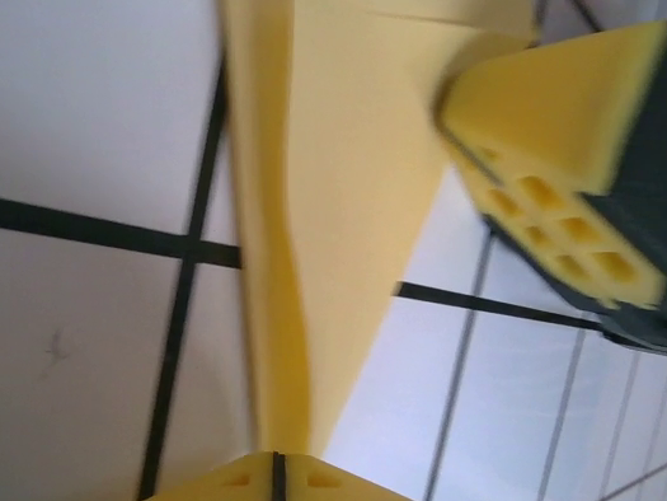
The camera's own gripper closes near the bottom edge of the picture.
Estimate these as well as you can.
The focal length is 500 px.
(1) From the tips of the fingers, how far is it to the thin yellow paper sheet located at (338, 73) in inches?
Solution: 3.1
